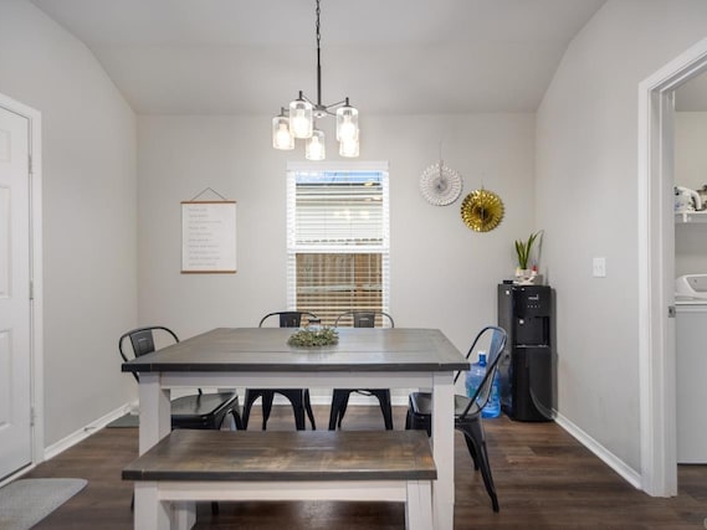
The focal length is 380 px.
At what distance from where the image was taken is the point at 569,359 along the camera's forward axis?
2.81 meters

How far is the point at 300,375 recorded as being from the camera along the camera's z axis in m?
1.67

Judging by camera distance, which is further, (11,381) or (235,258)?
(235,258)

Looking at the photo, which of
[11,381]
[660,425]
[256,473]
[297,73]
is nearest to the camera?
[256,473]

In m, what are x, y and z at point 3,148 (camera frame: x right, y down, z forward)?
(-2.03, -0.68, 2.32)

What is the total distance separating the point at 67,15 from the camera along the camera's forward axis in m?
2.67

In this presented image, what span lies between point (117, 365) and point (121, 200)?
4.56 feet

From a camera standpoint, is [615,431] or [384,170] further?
[384,170]

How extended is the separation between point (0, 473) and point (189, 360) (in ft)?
5.11

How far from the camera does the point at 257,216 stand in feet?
11.6

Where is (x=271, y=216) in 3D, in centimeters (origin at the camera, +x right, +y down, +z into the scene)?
(-74, -44, 354)

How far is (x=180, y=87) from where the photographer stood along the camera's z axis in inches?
130

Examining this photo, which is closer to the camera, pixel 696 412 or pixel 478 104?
pixel 696 412

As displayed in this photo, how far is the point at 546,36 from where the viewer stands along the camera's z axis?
2.78m

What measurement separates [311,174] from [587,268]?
7.83 feet

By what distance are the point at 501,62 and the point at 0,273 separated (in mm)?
3686

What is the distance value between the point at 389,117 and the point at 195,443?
2958 millimetres

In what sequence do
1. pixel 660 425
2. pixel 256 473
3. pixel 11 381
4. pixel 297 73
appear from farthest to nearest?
pixel 297 73 > pixel 11 381 > pixel 660 425 > pixel 256 473

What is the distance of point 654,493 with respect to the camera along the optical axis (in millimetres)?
1957

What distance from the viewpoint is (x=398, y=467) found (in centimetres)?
141

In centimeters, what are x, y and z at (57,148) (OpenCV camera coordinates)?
(-199, -79, 269)

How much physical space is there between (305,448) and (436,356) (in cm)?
68

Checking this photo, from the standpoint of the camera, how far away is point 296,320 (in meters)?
3.04
